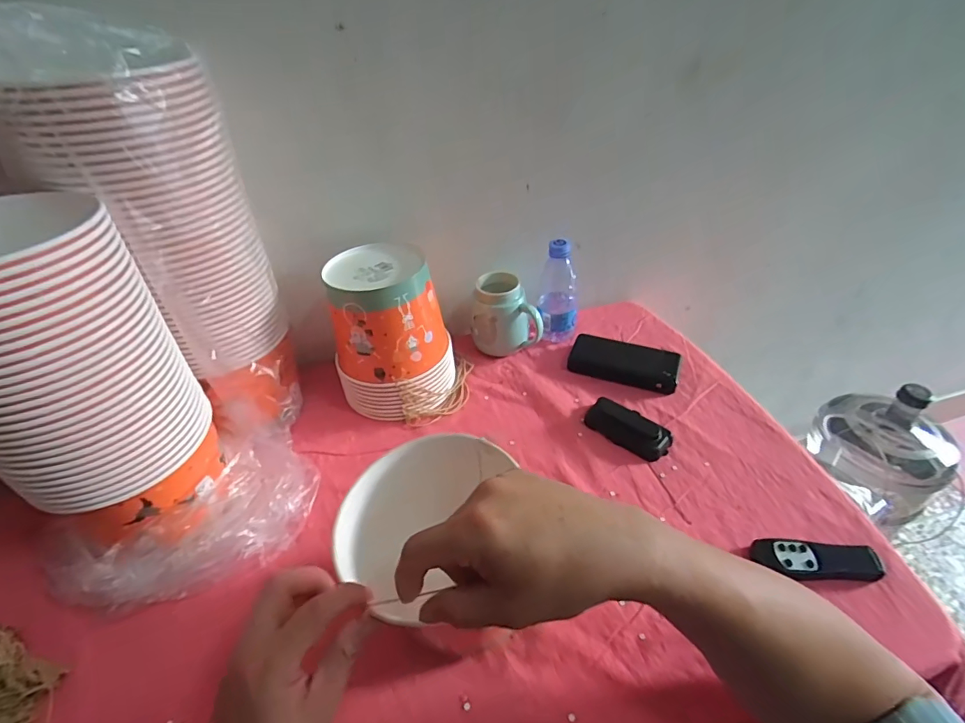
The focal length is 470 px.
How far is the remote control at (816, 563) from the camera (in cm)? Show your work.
Opposite edges: (749, 556), (884, 567)
Real size across the view ≈ 13.5 cm
Size in pixels = √((884 - 749)² + (567 - 556)²) = 135 px
Distance = focal length · real size / size in pixels = 470 · 13.5 / 135 = 47.0 cm
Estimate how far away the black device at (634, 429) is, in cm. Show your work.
Opposite edges: (589, 408), (668, 450)
Real size across the view ≈ 11.6 cm
Size in pixels = √((668 - 589)² + (450 - 408)²) = 89 px
Distance = focal length · real size / size in pixels = 470 · 11.6 / 89 = 61.3 cm
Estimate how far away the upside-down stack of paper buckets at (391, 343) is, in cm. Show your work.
Opposite edges: (370, 243), (408, 420)
Real size across the view ≈ 24.4 cm
Size in pixels = √((408 - 370)² + (420 - 243)²) = 181 px
Distance = focal length · real size / size in pixels = 470 · 24.4 / 181 = 63.4 cm
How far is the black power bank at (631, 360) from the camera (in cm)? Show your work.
Opposite edges: (571, 350), (678, 375)
Real size across the view ≈ 16.2 cm
Size in pixels = √((678 - 571)² + (375 - 350)²) = 110 px
Distance = focal length · real size / size in pixels = 470 · 16.2 / 110 = 69.2 cm
